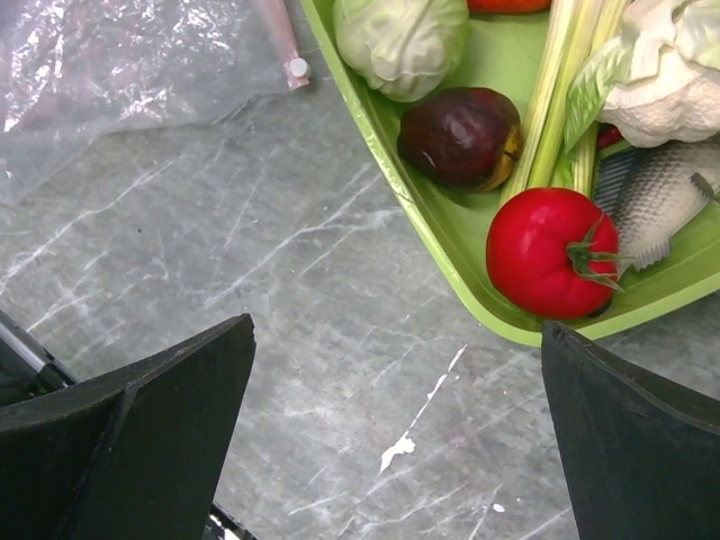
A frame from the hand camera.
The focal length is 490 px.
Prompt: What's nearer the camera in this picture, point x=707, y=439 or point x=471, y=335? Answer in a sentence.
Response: Of point x=471, y=335 and point x=707, y=439, the one nearer the lens is point x=707, y=439.

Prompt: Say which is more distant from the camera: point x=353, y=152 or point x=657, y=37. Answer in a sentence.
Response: Comparing point x=353, y=152 with point x=657, y=37, the object at greater depth is point x=353, y=152.

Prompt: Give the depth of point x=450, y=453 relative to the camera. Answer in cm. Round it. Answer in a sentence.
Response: Point x=450, y=453 lies at roughly 36 cm from the camera.

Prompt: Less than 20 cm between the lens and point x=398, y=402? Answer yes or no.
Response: no

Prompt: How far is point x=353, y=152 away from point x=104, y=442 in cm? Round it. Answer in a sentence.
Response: The distance separating point x=353, y=152 and point x=104, y=442 is roughly 35 cm.

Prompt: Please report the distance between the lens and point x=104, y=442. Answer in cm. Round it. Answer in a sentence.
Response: From the lens, point x=104, y=442 is about 8 cm away.

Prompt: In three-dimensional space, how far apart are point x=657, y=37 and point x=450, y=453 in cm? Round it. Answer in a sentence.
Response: A string stretched from point x=657, y=37 to point x=450, y=453 would measure 30 cm.

